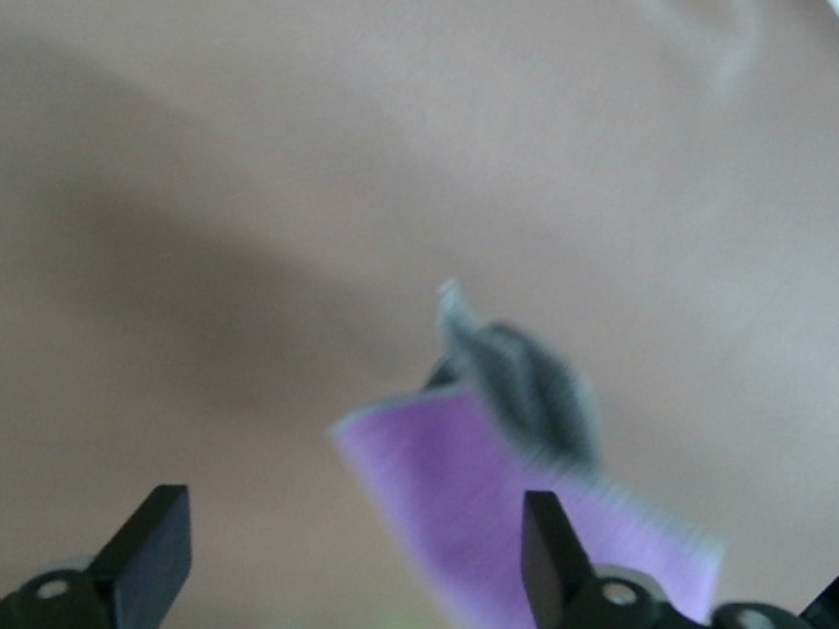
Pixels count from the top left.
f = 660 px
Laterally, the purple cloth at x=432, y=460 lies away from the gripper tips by 2.4 centimetres right.
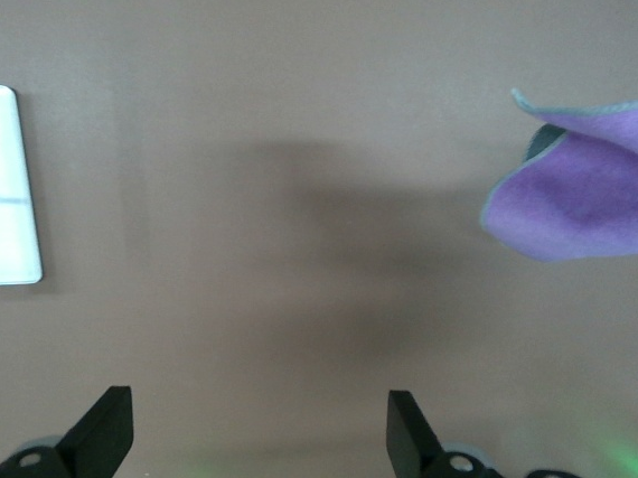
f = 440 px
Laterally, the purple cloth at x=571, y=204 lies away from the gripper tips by 21.0 centimetres right.
